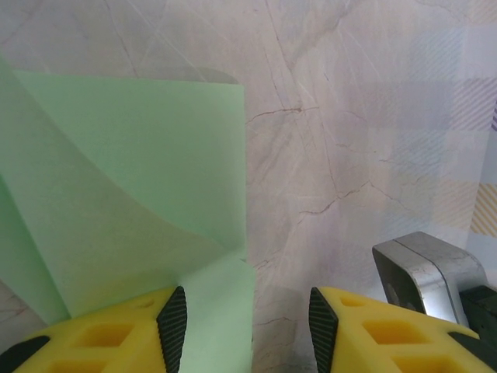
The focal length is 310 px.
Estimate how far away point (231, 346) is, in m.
0.119
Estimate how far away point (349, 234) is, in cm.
17.6
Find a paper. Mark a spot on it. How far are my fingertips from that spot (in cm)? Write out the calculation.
Where the fingertips would meet: at (246, 302), depth ≈ 9.3 cm
Paper: at (123, 171), depth ≈ 7.7 cm
Forward = object depth − fingertip depth = 7.7 − 9.3 = -1.6 cm
Right of the fingertips ≈ -3.2 cm
Down from the fingertips ≈ -3.9 cm
Straight-line distance = √(forward² + right² + down²) = √((-1.6)² + (-3.2)² + (-3.9)²) = 5.3 cm
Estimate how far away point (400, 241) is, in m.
0.132
